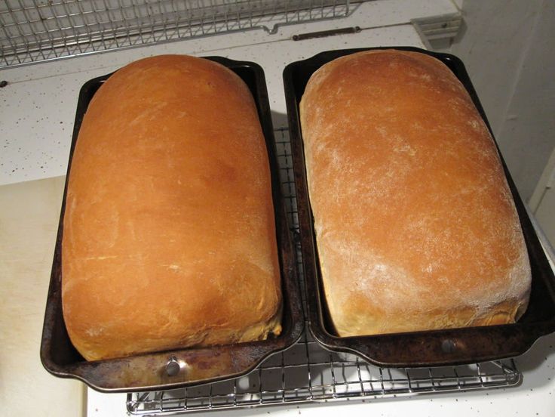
Prompt: How much distance lies between the wire cooling rack at x=320, y=363 and the dark metal loaf pan at x=194, y=358, point to point?
(A) 19.5 cm
(B) 10.7 cm
(C) 5.9 cm
(D) 35.4 cm
Response: B

Prompt: What is the depth value of the surface at x=401, y=277?
(A) 68.6 cm
(B) 168.7 cm
(C) 43.8 cm
(D) 107.6 cm
Response: C

Prompt: In the actual world, the surface at x=467, y=157 is how far from the surface at x=132, y=223?
(A) 45.1 cm
(B) 22.2 cm
Response: B

Prompt: Please report the distance between the lens and the dark metal loaf pan at x=194, y=358.
(A) 42.0 cm
(B) 82.4 cm
Response: A

Prompt: Work out how far the wire cooling rack at x=320, y=363 is from the camera's viewpoint.
(A) 199.2 cm
(B) 98.9 cm
(C) 49.1 cm
Response: C

Prompt: How far is the bread crust at x=168, y=214 from the surface at x=416, y=344?
(A) 62.8 cm
(B) 32.7 cm
(C) 17.0 cm
Response: C

Prompt: What is the distance between the camera and the bread crust at x=168, y=214?
(A) 14.5 cm
(B) 78.5 cm
(C) 44.7 cm
(D) 25.5 cm
Response: C

